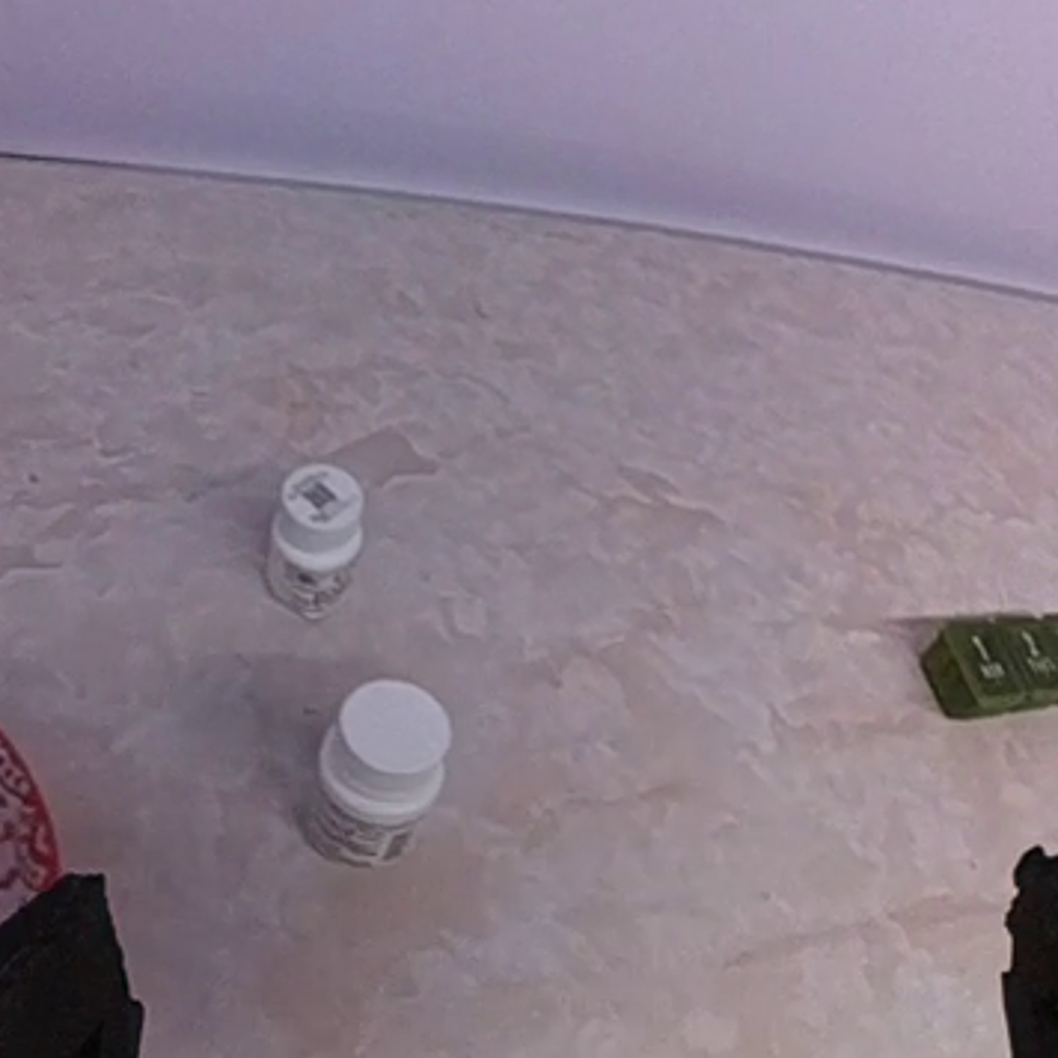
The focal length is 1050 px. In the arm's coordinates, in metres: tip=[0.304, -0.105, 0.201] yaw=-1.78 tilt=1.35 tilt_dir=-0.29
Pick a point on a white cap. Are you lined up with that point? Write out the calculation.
White cap: pixel (322, 503)
Spot straight below the gripper: below the picture
Offset right in the picture ≈ -0.031 m
Offset up in the picture ≈ 0.188 m
Picture right, in the arm's axes = (cos(yaw), sin(yaw)) = (cos(-1.78), sin(-1.78)) = (-0.208, -0.978)
Picture up, in the arm's axes = (-sin(yaw), cos(yaw)) = (0.978, -0.208)
Move = offset right * picture right + offset up * picture up = -0.031 * (-0.208, -0.978) + 0.188 * (0.978, -0.208) = (0.190, -0.009) m
New position = tip + move = (0.304, -0.105) + (0.190, -0.009) = (0.494, -0.114) m
Distance to move = sqrt(0.190^2 + (-0.009)^2) = 0.190 m
Lined up (within 0.02 m)? 0.190 >= 0.02, so no
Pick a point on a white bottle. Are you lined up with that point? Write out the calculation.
White bottle: pixel (387, 741)
Spot straight below the gripper: below the picture
Offset right in the picture ≈ -0.003 m
Offset up in the picture ≈ 0.104 m
Picture right, in the arm's axes = (cos(yaw), sin(yaw)) = (cos(-1.78), sin(-1.78)) = (-0.208, -0.978)
Picture up, in the arm's axes = (-sin(yaw), cos(yaw)) = (0.978, -0.208)
Move = offset right * picture right + offset up * picture up = -0.003 * (-0.208, -0.978) + 0.104 * (0.978, -0.208) = (0.102, -0.019) m
New position = tip + move = (0.304, -0.105) + (0.102, -0.019) = (0.406, -0.124) m
Distance to move = sqrt(0.102^2 + (-0.019)^2) = 0.104 m
Lined up (within 0.02 m)? 0.104 >= 0.02, so no
